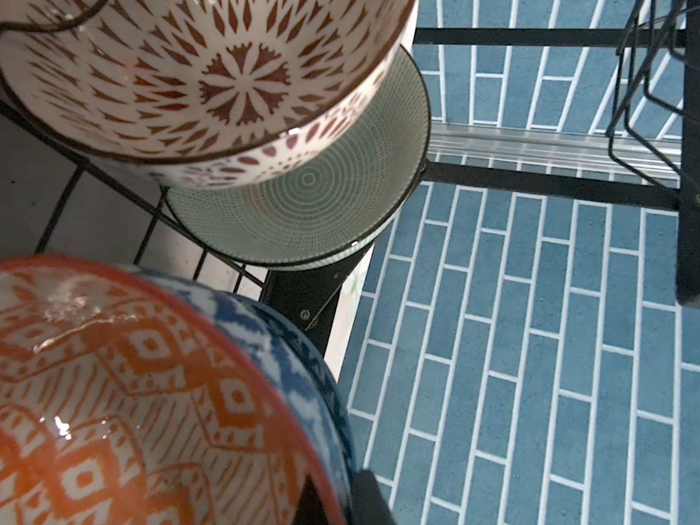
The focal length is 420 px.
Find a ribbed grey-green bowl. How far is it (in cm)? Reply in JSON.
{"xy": [298, 221], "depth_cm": 16.9}
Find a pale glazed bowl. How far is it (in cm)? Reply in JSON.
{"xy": [232, 58], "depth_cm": 15.8}
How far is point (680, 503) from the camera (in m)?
0.440
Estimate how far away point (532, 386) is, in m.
0.518
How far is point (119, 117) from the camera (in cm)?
13.5
